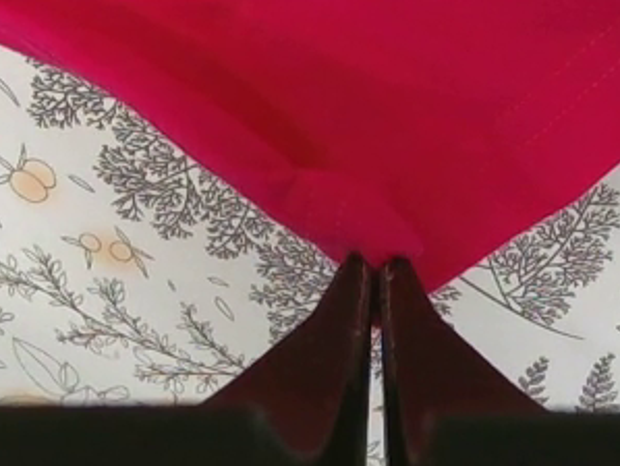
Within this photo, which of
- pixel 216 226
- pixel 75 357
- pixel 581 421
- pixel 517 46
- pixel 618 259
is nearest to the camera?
pixel 581 421

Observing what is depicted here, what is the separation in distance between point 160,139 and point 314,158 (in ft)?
0.142

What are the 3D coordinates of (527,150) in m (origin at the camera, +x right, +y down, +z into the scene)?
(0.050, -0.019, 0.183)

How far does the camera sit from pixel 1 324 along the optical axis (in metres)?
0.262

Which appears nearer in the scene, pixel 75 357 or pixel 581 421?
pixel 581 421

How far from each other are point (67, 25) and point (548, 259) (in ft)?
0.423

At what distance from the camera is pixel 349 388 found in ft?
0.284

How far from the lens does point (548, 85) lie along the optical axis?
0.575 ft

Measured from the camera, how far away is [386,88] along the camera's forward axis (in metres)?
0.182

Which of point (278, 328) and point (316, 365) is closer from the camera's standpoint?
point (316, 365)

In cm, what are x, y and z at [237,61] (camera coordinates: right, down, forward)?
(-1.6, -3.9, 18.5)

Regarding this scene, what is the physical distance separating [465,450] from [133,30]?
0.167 metres

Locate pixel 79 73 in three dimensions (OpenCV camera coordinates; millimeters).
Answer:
(-53, -37, 191)

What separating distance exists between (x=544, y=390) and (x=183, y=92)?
130 mm

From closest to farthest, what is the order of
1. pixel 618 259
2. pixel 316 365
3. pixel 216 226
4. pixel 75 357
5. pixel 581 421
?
1. pixel 581 421
2. pixel 316 365
3. pixel 618 259
4. pixel 216 226
5. pixel 75 357

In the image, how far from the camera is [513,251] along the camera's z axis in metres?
0.206

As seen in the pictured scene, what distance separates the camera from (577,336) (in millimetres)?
217

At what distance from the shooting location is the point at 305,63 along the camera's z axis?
0.601ft

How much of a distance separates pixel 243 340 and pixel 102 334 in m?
0.044

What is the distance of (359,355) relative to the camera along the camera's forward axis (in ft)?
0.319

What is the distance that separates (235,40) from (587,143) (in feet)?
0.272

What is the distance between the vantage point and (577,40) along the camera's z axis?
0.169m
